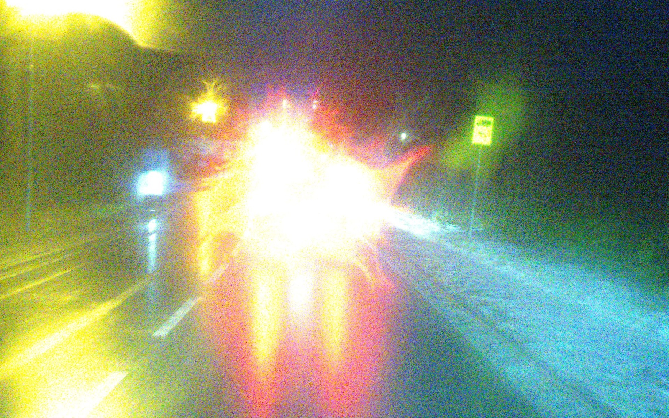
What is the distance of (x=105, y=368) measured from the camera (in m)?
9.62

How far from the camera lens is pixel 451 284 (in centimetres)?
1760

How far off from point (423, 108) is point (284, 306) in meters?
6.39

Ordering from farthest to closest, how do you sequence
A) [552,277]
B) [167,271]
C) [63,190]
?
[167,271] → [63,190] → [552,277]

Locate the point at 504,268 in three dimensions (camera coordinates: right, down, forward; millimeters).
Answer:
(2856, 1058, 19825)

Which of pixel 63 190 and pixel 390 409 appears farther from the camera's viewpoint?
pixel 63 190

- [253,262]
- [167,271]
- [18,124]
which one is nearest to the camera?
[253,262]

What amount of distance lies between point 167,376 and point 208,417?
1.51 metres

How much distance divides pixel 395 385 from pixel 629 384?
5.70ft

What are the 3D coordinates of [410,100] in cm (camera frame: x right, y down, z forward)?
(174, -228, 2642)

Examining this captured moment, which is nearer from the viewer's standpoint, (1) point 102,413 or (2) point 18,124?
(1) point 102,413

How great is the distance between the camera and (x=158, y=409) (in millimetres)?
8262

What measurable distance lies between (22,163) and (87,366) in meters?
20.0

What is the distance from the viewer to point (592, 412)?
782 cm

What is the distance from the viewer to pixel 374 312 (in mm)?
14430

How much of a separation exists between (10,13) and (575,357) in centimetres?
2648

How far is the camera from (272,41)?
184 ft

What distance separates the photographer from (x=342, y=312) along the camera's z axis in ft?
74.1

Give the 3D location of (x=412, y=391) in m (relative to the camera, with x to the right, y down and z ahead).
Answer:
(0.60, 1.38, 8.94)

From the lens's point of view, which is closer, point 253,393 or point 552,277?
point 253,393

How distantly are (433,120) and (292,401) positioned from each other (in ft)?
60.7

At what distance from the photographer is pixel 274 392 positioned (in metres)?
8.76

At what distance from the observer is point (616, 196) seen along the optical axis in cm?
3596
